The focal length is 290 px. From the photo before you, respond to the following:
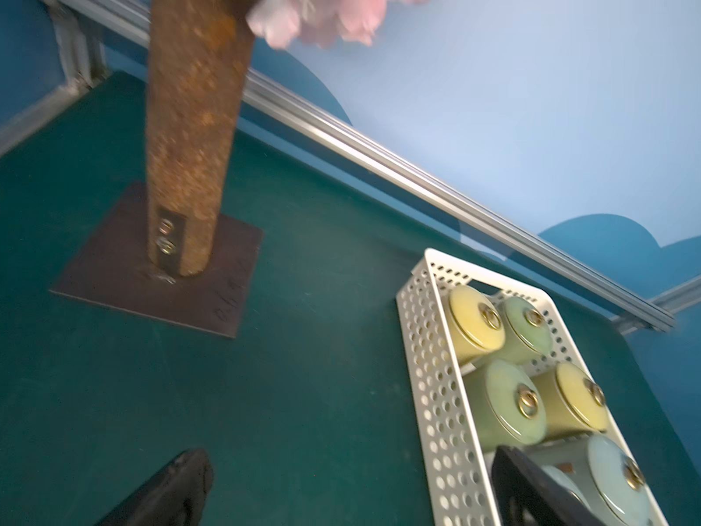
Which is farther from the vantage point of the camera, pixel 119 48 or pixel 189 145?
pixel 119 48

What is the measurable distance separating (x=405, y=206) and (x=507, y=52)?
0.791ft

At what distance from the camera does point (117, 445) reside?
0.195 m

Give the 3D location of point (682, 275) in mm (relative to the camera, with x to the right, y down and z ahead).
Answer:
(712, 25, 621)

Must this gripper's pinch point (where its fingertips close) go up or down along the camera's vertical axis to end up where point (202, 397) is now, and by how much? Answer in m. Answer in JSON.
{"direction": "down", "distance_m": 0.045}

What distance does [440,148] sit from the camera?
47.9cm

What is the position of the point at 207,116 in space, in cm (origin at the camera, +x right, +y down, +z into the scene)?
(-8.4, -7.9, 17.8)

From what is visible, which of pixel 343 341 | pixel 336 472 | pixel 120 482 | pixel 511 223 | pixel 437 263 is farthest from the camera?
pixel 511 223

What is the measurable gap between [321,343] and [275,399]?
0.071 meters

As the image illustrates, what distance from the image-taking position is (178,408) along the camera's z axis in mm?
221

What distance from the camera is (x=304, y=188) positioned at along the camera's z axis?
0.442 m

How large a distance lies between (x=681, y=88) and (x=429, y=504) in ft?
1.921

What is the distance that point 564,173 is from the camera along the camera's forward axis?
0.493 metres

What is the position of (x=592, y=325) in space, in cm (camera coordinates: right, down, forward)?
(54.7, 13.2, 65.0)

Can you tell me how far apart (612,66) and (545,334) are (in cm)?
33.8

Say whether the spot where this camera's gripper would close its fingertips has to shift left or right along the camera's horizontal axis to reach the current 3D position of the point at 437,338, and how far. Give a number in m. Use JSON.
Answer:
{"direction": "right", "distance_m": 0.089}

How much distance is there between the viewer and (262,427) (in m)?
0.240

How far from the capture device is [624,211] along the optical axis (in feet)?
1.741

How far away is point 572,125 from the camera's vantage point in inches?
17.46

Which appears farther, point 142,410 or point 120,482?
point 142,410

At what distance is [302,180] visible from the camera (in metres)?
0.452

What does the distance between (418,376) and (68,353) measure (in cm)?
30.4

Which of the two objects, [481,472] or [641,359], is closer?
[481,472]

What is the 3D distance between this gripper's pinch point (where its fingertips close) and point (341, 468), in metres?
0.194

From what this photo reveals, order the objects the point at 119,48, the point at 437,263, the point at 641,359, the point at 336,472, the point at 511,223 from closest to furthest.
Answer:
1. the point at 336,472
2. the point at 437,263
3. the point at 119,48
4. the point at 511,223
5. the point at 641,359

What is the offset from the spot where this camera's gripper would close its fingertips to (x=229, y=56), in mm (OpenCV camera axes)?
(-63, -155, 67)

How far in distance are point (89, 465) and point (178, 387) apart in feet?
0.209
